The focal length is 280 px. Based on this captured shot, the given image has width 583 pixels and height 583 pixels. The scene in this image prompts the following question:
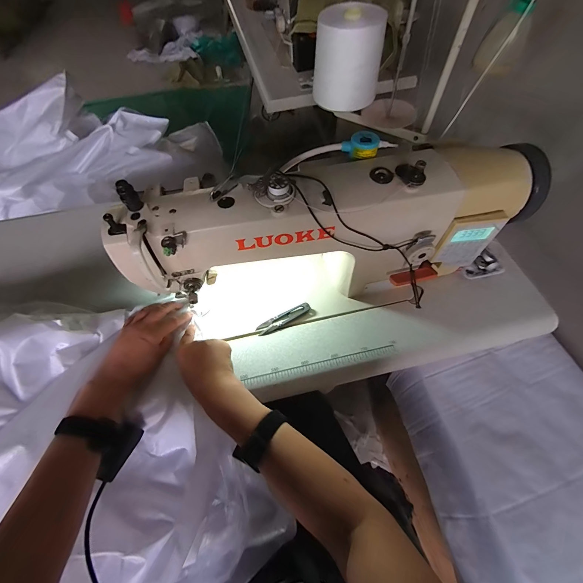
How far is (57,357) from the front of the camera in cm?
40.6

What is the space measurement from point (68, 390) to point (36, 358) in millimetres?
61

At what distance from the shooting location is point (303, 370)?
457 millimetres

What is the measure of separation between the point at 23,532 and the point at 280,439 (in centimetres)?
26.2

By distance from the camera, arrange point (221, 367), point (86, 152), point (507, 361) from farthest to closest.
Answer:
point (86, 152) > point (507, 361) > point (221, 367)

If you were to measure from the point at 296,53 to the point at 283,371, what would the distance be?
1090 millimetres

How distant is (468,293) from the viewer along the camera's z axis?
1.766 feet

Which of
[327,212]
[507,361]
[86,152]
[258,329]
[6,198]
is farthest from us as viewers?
[86,152]

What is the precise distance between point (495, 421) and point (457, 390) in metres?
0.087

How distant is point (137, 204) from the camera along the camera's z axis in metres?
0.337

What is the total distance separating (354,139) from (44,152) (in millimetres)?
1263

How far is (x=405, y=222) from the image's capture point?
384mm

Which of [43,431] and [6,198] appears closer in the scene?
[43,431]

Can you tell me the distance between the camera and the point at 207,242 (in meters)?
0.349

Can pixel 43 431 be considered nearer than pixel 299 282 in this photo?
Yes

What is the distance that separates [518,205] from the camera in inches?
15.87

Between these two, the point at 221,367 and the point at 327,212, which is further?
the point at 221,367

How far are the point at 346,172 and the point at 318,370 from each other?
0.302 meters

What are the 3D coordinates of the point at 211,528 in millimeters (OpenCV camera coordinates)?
(-121, 358, 422)

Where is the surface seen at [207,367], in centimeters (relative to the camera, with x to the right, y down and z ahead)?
(-11.7, 10.6, 38.9)

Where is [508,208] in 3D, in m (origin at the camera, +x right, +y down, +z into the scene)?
(0.313, -0.120, 0.403)

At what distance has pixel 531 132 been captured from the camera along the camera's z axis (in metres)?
0.716

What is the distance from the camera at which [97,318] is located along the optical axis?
0.453 m
